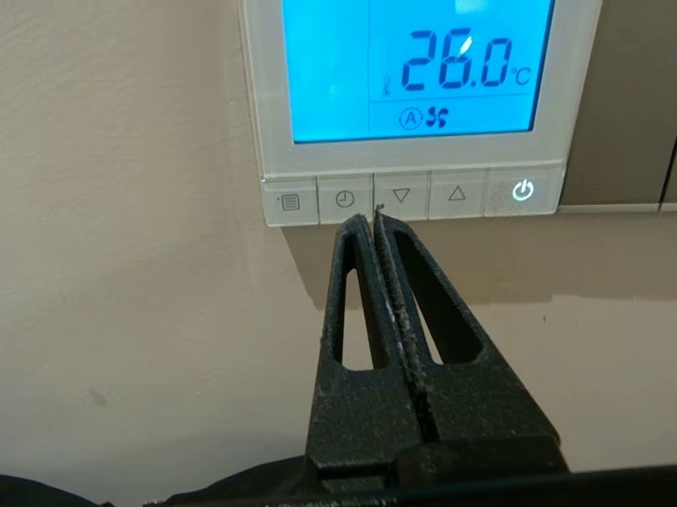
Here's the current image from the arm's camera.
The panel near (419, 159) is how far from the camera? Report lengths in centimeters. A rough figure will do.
12 cm.

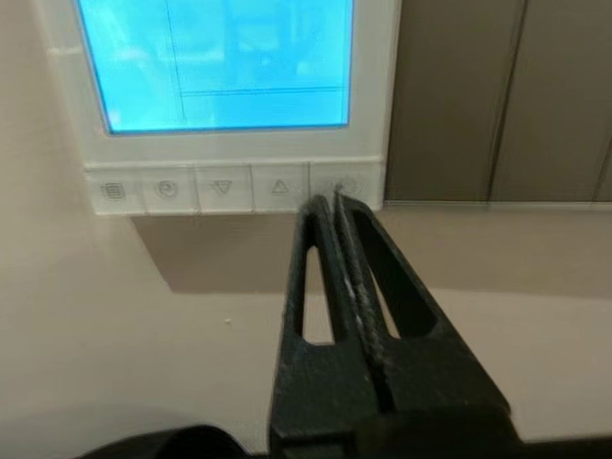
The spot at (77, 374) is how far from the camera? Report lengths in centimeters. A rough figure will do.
18 cm.

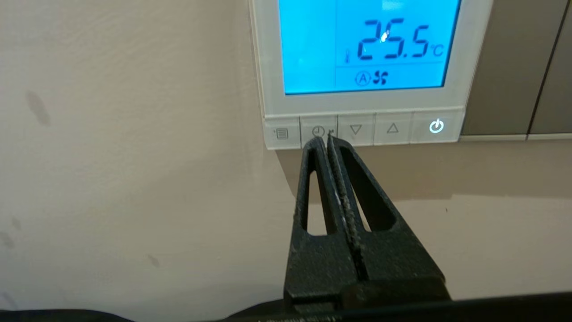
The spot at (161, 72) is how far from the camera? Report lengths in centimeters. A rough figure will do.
13 cm.

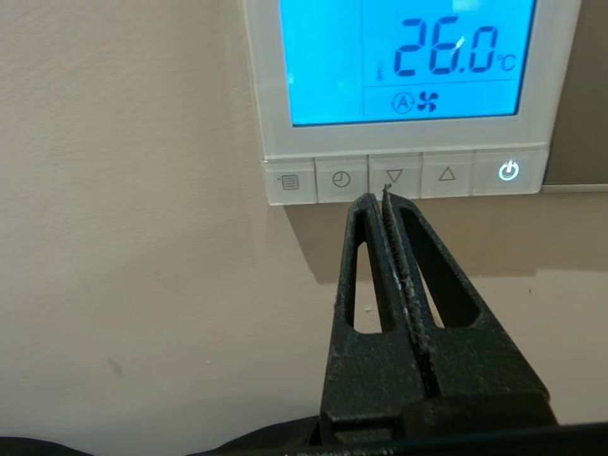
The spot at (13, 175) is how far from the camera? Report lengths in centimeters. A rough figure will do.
14 cm.

